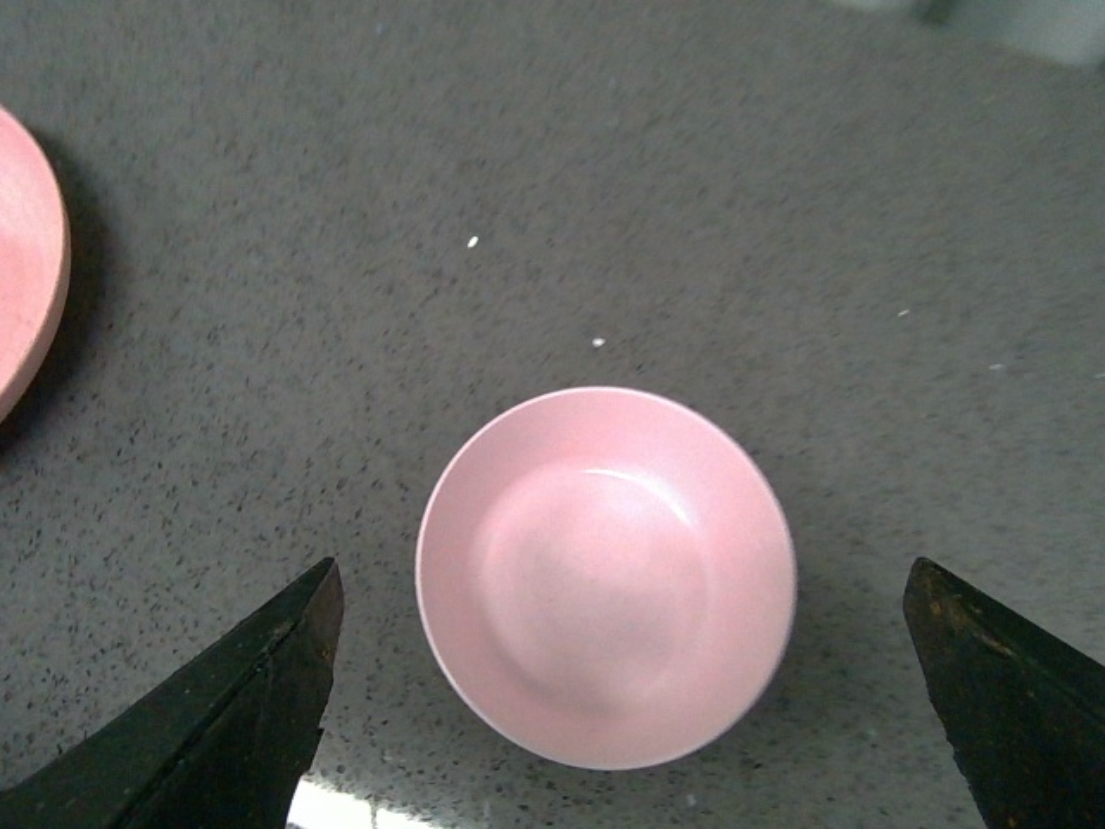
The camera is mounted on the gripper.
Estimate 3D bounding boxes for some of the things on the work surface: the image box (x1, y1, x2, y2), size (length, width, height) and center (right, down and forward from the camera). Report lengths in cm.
1. pink bowl: [416, 387, 796, 770]; [11.9, 11.8, 4.0]; [1.8, 5.6, 24.0] cm

